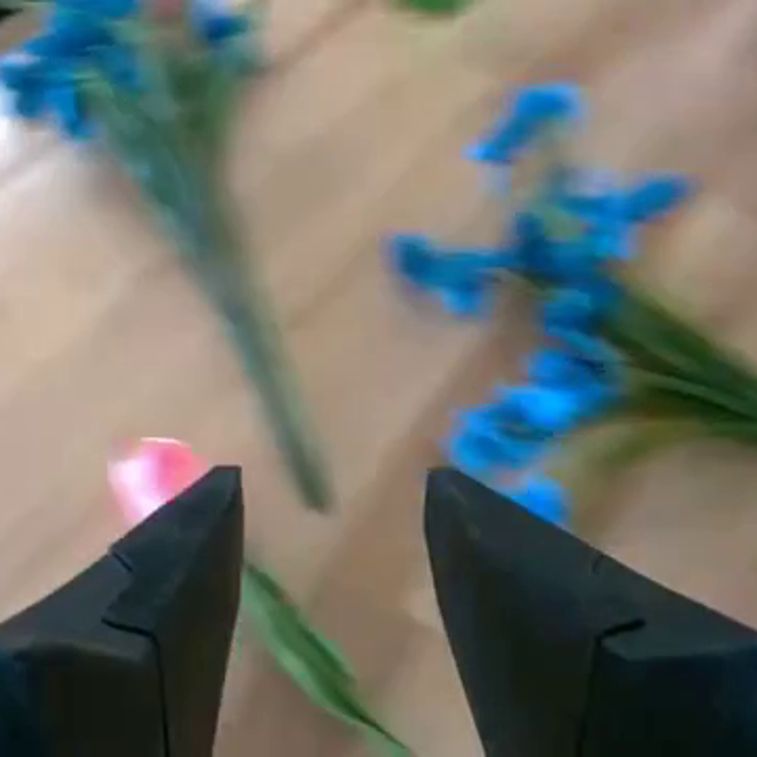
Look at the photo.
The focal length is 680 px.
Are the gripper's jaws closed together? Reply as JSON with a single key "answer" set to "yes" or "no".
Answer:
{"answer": "no"}
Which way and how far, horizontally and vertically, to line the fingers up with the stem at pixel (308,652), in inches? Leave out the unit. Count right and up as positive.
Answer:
(+0.0, -4.7)
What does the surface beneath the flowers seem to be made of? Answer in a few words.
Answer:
Wood or wood-look material
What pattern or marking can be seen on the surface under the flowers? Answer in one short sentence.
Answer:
It has wood-like grain with darker and lighter diagonal bands.
